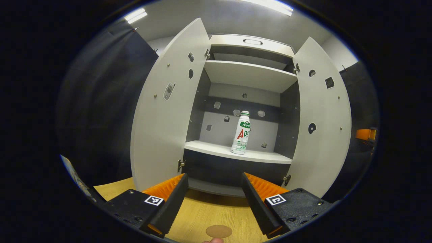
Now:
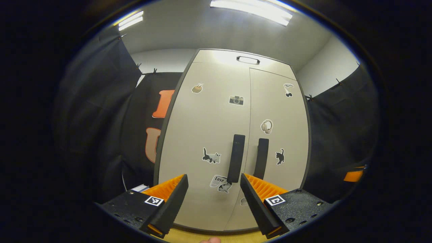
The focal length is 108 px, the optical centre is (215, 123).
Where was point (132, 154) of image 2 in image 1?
hidden
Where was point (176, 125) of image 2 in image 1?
[194, 86]
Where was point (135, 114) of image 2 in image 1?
hidden
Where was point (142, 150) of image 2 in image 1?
hidden
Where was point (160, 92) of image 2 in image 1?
hidden
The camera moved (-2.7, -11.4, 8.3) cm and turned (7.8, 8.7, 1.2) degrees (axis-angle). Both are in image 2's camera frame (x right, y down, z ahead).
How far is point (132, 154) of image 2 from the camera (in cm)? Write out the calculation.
Match in image 1: hidden, so can't triangulate
Depth by eye: about 63.0 cm
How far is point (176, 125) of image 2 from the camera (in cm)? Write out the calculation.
Match in image 1: (194, 86)
Lens distortion: too large to triangulate
Depth by eye: about 30.7 cm
